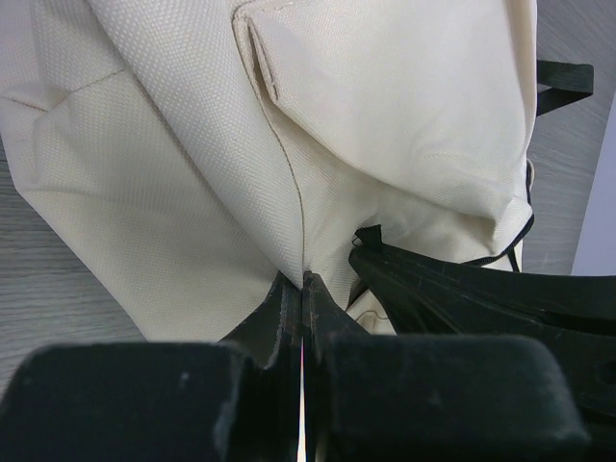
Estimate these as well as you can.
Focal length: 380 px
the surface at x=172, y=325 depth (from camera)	0.153 m
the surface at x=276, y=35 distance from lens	0.121 m
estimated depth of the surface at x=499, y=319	0.130 m
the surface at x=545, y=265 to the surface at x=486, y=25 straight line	0.487 m
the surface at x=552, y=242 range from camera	0.565 m
